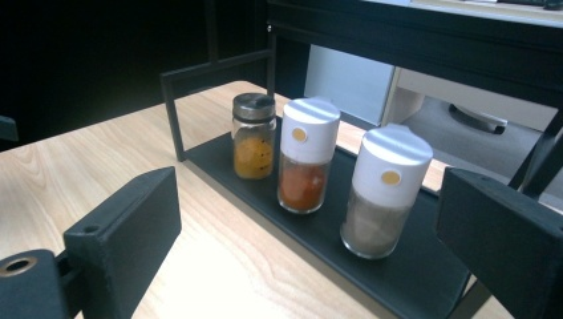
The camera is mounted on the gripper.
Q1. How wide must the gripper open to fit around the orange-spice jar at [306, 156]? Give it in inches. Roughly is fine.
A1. 2

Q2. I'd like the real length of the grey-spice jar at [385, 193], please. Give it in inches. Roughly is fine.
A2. 6

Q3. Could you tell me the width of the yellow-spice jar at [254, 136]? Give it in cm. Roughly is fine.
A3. 6

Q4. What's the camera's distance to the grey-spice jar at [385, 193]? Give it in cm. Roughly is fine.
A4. 27

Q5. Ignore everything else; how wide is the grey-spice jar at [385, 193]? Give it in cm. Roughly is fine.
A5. 6

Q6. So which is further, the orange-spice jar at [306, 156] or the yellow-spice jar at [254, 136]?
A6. yellow-spice jar

